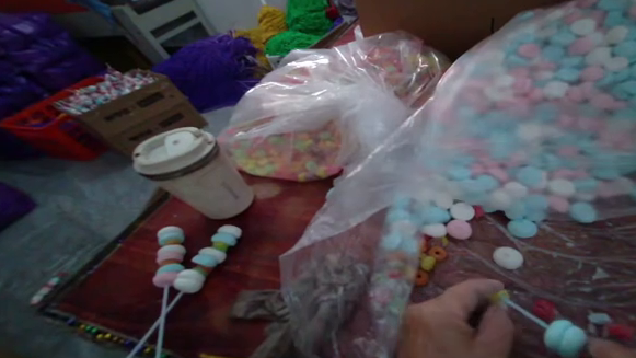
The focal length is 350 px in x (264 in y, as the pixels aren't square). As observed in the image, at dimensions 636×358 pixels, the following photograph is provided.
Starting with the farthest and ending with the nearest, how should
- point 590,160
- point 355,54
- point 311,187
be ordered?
point 355,54, point 311,187, point 590,160

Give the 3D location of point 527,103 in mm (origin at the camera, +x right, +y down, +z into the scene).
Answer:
(246, -117, 371)

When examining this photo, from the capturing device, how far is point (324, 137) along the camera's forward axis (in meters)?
0.497

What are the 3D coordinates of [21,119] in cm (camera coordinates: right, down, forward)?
(-147.7, -42.0, 197.2)

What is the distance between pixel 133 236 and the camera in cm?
50.5

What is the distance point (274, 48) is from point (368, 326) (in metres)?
1.772

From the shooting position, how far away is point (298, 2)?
169.1 cm

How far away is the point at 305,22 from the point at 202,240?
166.3 centimetres

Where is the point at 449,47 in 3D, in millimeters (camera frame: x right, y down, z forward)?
(236, -315, 573)

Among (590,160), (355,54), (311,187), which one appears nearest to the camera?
(590,160)

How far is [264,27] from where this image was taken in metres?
1.858

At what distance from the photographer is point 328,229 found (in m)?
0.330

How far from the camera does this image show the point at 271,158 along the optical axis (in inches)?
20.75

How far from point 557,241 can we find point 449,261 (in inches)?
4.39

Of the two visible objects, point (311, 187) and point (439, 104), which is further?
point (311, 187)

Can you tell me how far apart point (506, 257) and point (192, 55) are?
7.050 feet

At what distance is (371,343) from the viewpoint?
12.46 inches

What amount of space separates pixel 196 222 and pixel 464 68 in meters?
0.430

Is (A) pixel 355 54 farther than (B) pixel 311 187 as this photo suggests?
Yes

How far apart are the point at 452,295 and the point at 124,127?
1777 millimetres

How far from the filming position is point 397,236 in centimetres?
37.4

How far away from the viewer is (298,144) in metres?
0.518
